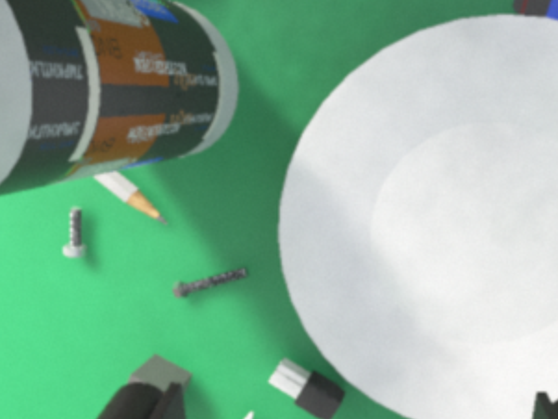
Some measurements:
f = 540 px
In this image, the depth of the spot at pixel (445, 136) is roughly twenty-one centimetres.
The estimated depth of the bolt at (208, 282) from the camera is twenty-six centimetres.
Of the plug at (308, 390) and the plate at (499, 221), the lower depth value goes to the plate.
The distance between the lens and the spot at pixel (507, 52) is nineteen centimetres.
